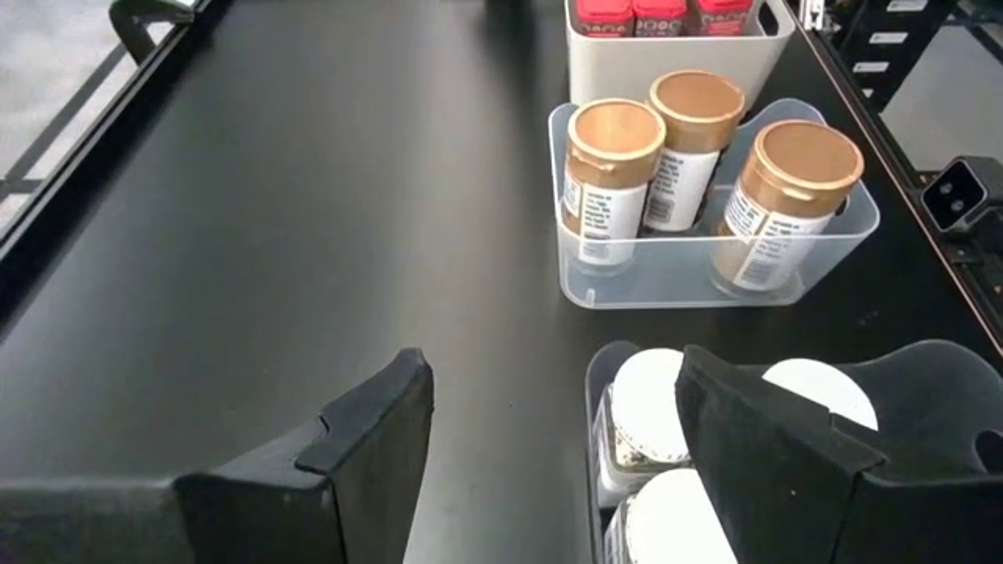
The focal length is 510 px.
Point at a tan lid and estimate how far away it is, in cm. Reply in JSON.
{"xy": [695, 99], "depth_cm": 31.8}
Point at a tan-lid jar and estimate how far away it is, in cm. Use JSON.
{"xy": [615, 126], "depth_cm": 30.7}
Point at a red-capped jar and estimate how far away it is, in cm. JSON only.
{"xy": [604, 24], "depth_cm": 45.1}
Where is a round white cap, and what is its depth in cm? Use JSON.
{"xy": [812, 378], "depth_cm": 20.8}
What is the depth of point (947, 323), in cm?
35.1
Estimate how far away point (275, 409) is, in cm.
32.6
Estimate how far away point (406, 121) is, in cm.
50.1
